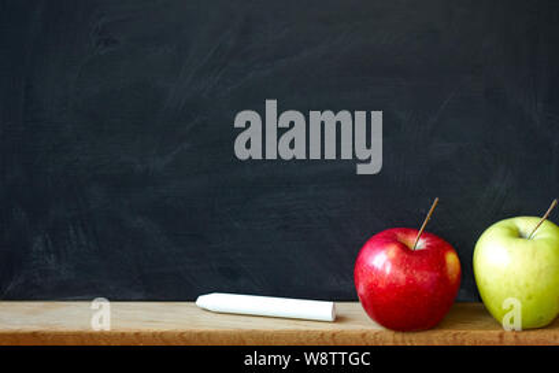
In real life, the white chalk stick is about 99 mm long.
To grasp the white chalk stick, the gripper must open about 14 mm.
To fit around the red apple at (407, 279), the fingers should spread 69 mm.
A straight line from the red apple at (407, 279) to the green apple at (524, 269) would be 77 mm long.
